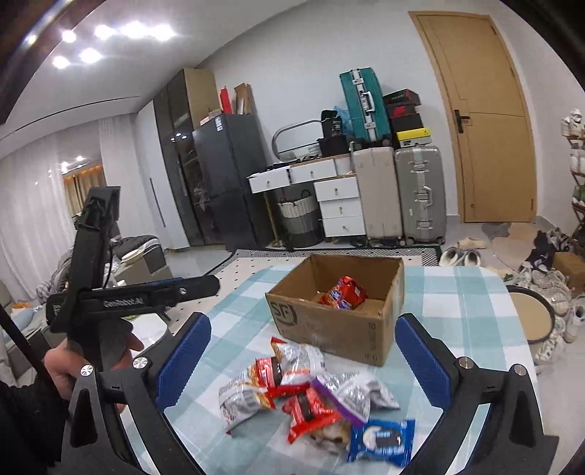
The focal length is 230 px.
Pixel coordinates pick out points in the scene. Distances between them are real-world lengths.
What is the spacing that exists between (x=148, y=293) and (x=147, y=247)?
188.0cm

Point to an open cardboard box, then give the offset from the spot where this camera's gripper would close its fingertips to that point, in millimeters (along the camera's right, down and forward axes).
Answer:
[329, 330], offset (37, 74, 178)

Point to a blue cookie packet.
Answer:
(382,440)

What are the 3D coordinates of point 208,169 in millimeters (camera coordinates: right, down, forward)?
(-1012, -911, 2151)

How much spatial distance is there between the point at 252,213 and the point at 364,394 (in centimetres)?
212.7

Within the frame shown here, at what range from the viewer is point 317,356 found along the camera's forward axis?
28.0cm

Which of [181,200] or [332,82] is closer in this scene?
[332,82]

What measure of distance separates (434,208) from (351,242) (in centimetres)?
76.3

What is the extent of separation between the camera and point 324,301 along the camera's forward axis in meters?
0.42

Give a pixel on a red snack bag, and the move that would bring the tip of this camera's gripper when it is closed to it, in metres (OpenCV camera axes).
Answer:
(344, 294), offset (0.074, 0.037, 0.267)

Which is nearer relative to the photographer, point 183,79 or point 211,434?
point 211,434

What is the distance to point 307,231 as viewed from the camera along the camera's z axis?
2.03 metres

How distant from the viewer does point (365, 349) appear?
0.28 meters

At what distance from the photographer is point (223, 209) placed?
2.29m

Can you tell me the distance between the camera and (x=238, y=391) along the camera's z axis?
233mm

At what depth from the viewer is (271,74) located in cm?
187.2

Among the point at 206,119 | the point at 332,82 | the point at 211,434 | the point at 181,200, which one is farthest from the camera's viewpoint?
the point at 181,200

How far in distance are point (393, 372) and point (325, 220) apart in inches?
66.32

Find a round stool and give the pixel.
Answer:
(530, 318)

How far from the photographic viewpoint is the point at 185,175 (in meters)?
2.46

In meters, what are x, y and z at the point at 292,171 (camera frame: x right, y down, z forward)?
(-0.087, -0.689, 1.802)
